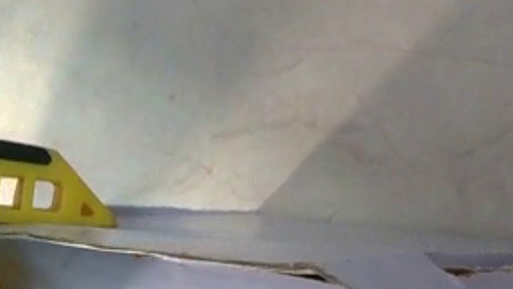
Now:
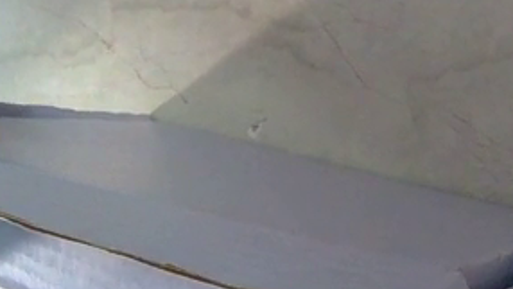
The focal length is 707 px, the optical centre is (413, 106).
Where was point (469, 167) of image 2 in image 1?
[509, 229]
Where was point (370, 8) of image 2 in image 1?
[410, 102]
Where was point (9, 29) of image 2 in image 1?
[134, 170]
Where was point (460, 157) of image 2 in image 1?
[500, 220]
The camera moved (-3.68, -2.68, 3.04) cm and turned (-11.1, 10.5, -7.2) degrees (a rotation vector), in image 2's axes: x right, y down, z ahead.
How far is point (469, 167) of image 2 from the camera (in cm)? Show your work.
Same point in image 1: (509, 229)
Lens distortion: small
Corrected for the turn = (509, 229) rotated by (11.1, -10.5, 7.2) degrees = (371, 93)
Shift in x = 371 - 469 = -98 px
Pixels from centre = 371 - 413 = -42 px
Depth = (focal length * move right - pixels from centre * move ahead) / shift = (707 * (-3.68) - (-42) * 3.04) / (-98) = (-2601.76 - (-127.68)) / (-98) = -2474.08 / (-98) = 25.2 cm
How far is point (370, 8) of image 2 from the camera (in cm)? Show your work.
Same point in image 1: (410, 102)
Lens distortion: small
Corrected for the turn = (410, 102) rotated by (11.1, -10.5, 7.2) degrees = (287, -47)
Shift in x = 287 - 370 = -83 px
Pixels from centre = 287 - 413 = -126 px
Depth = (focal length * move right - pixels from centre * move ahead) / shift = (707 * (-3.68) - (-126) * 3.04) / (-83) = (-2601.76 - (-383.04)) / (-83) = -2218.72 / (-83) = 26.7 cm
